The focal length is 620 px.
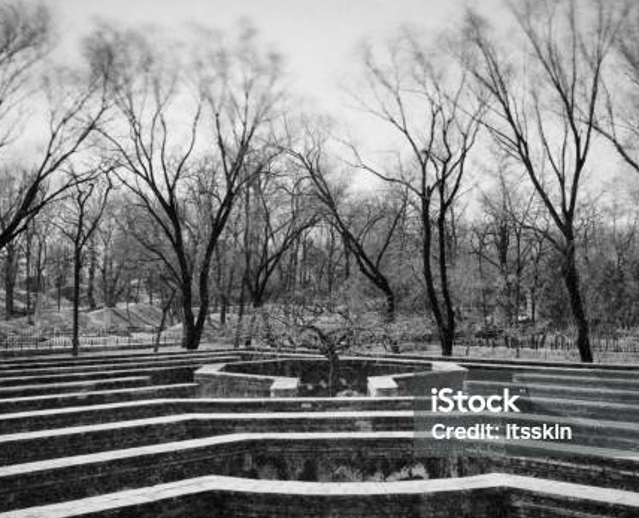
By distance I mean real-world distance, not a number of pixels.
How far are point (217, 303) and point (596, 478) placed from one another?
48865mm

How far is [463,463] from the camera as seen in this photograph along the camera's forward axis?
7855 millimetres

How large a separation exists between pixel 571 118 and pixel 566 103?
0.55 m

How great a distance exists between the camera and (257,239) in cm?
3957

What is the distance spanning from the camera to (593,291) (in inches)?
1503

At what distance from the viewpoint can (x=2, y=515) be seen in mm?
5051

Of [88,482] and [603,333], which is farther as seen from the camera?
[603,333]

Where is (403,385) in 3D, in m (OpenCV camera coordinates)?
(1.88, 2.83, 13.60)

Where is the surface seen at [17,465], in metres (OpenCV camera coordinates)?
(-3.49, 2.38, 7.10)

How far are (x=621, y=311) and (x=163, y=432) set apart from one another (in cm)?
3559

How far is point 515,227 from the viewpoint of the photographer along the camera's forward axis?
3702 cm

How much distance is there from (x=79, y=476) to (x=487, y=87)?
2127 centimetres

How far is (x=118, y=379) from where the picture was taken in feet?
45.2

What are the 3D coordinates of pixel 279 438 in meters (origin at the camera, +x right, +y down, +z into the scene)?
(-0.53, 2.40, 8.17)

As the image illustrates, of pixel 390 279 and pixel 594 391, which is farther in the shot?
pixel 390 279

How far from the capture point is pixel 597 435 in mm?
9743

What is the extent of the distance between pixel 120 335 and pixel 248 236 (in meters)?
13.1

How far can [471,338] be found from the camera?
34934mm

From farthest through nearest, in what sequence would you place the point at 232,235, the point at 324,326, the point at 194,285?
the point at 194,285 > the point at 232,235 > the point at 324,326

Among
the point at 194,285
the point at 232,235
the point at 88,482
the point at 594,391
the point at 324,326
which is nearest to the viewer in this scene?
the point at 88,482

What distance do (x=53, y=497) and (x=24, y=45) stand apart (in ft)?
61.5

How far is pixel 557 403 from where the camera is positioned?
12367 mm

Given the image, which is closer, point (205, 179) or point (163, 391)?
point (163, 391)
